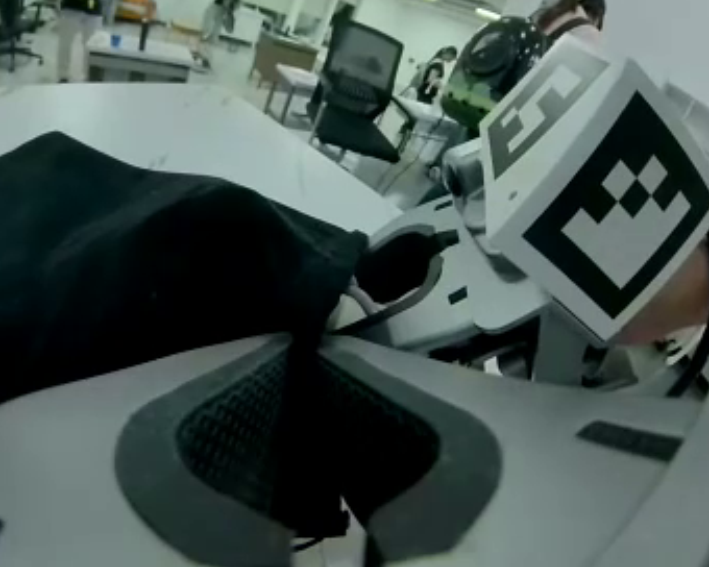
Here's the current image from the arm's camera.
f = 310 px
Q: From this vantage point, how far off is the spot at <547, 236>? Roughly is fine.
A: The distance between the lens and the spot at <547, 236> is 9 centimeters.
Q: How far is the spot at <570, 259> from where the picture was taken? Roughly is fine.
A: Relative to the camera, the spot at <570, 259> sits at a depth of 9 centimeters.
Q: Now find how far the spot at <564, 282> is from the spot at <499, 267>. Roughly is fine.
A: Going straight from the spot at <499, 267> to the spot at <564, 282> covers 3 centimeters.
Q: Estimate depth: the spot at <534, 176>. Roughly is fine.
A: In camera coordinates, the spot at <534, 176> has a depth of 9 centimeters.
